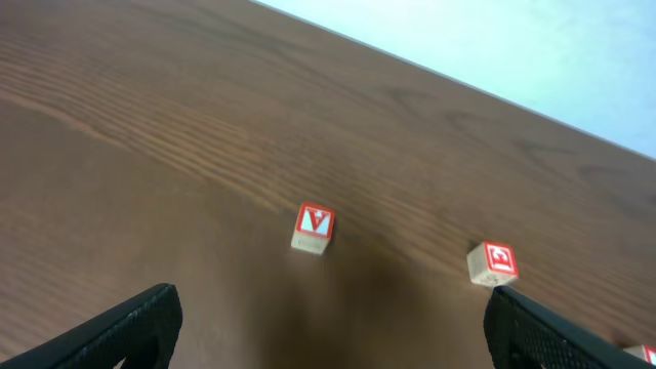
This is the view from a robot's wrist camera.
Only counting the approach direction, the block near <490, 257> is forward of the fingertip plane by 175 millimetres.
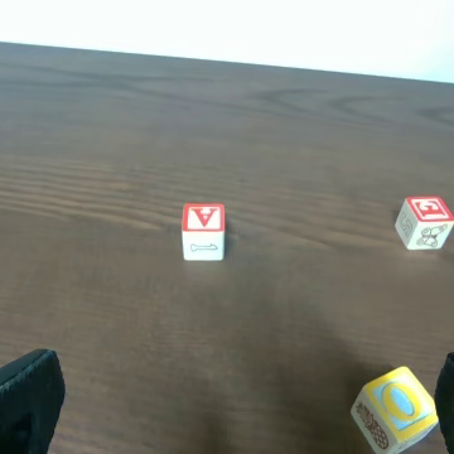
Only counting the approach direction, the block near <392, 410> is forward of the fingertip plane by 71 millimetres.
